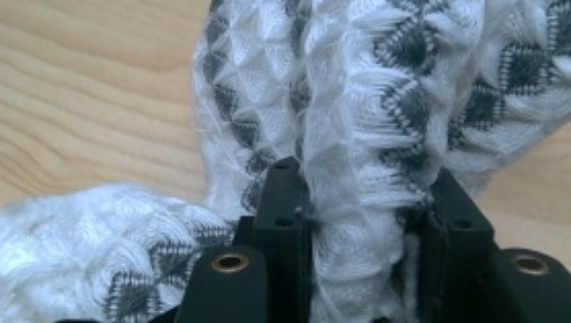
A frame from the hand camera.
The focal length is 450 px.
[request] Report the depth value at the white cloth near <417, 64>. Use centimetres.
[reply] It's roughly 6.7 cm from the lens.
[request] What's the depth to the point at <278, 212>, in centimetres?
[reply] About 7.6 cm.
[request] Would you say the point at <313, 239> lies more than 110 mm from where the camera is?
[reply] no
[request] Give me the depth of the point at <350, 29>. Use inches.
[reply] It's about 2.7 in away.
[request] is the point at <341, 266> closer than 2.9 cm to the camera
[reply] no
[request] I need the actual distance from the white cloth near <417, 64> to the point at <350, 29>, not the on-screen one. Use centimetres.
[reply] Just about 1.2 cm.
